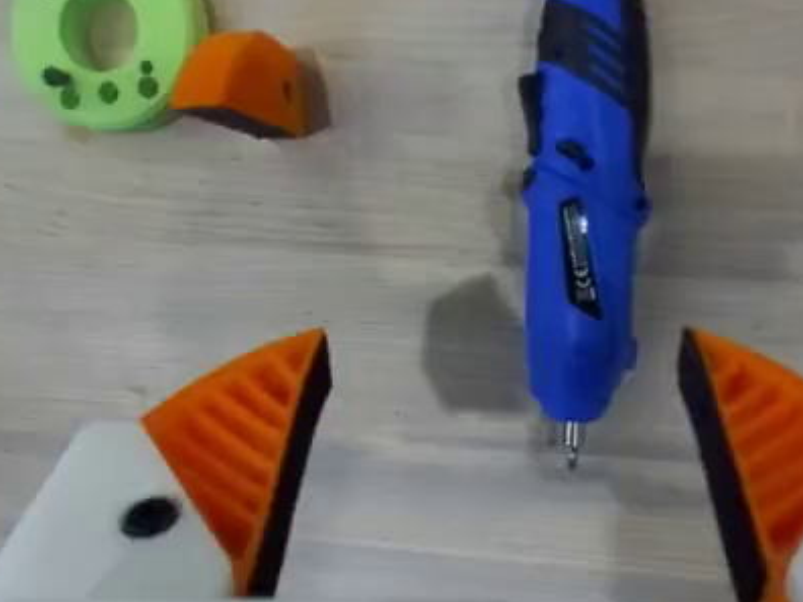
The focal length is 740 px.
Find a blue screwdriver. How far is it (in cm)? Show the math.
Location: (582, 92)
Edge pixels: (530, 215), (645, 215)
Span in the image = 645 - 530 = 115 px
Physical span ~ 4.9 cm
Depth = focal length * physical span / span in the image = 740 * 4.9 / 115 = 31.5 cm
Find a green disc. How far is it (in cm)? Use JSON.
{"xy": [114, 98], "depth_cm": 34.0}
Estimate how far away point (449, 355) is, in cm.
36.0
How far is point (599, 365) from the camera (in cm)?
31.3
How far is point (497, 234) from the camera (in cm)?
35.1
